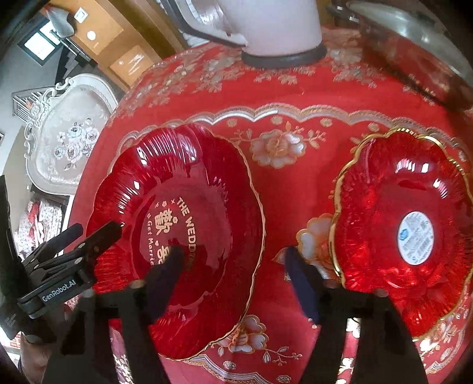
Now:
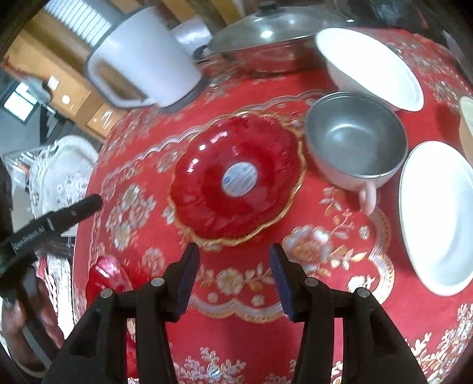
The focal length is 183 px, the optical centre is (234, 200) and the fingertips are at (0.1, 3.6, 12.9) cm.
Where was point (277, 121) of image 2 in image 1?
[461, 175]
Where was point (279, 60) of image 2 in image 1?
[434, 82]
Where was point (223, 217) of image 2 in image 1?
[393, 292]
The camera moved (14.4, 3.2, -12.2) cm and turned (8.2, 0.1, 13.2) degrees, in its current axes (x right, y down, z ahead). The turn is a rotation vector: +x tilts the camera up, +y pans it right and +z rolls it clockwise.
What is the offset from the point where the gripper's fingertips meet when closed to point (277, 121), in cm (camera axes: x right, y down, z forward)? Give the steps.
Same point in image 1: (461, 175)
Lens distortion: too large to triangulate
Depth by eye ≈ 18.3 cm
Right of the camera ≈ 4.7 cm
Down from the camera ≈ -8.7 cm
Offset = (right, down, depth) - fingertips = (4.7, -8.7, 18.3) - (0.1, 3.6, 12.9) = (4.6, -12.3, 5.4) cm
Between the fingers? no
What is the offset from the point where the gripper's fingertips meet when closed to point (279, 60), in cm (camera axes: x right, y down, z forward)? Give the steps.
Same point in image 1: (434, 82)
Lens distortion: too large to triangulate
Depth by eye ≈ 20.7 cm
Right of the camera ≈ 6.6 cm
Down from the camera ≈ -20.8 cm
Offset = (right, down, depth) - fingertips = (6.6, -20.8, 20.7) - (0.1, 3.6, 12.9) = (6.5, -24.4, 7.8) cm
Between the fingers? no
